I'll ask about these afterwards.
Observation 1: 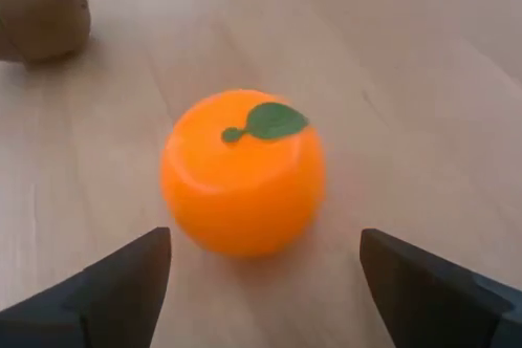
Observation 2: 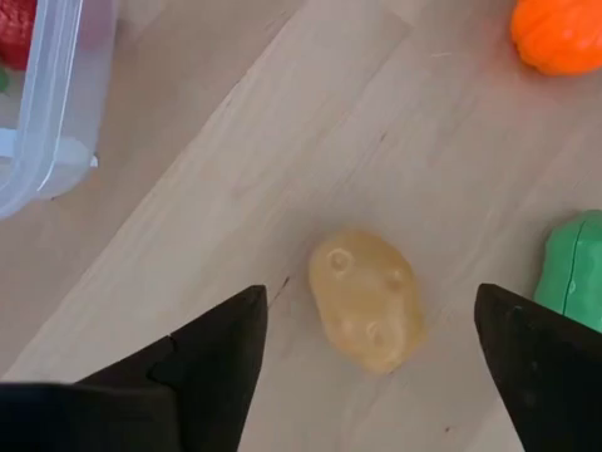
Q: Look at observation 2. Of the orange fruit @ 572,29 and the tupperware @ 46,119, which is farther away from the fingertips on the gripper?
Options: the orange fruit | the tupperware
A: the orange fruit
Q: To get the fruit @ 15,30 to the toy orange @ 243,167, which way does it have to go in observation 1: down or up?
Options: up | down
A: down
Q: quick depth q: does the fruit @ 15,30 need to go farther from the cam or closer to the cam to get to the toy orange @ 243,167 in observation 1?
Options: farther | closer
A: closer
